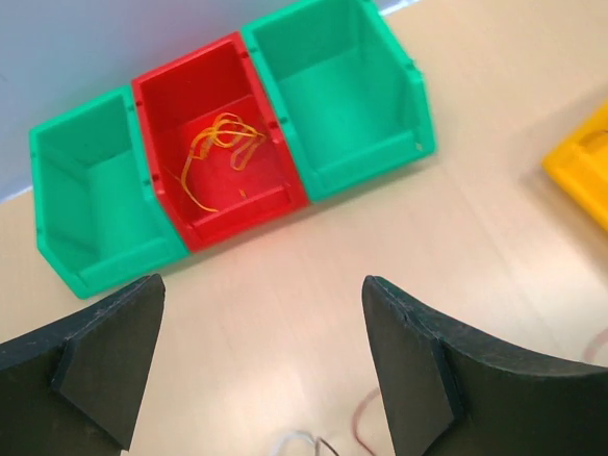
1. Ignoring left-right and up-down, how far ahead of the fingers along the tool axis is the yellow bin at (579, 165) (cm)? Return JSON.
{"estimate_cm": 15.6}
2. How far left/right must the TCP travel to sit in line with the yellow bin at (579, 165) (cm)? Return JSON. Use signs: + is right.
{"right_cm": 23.8}
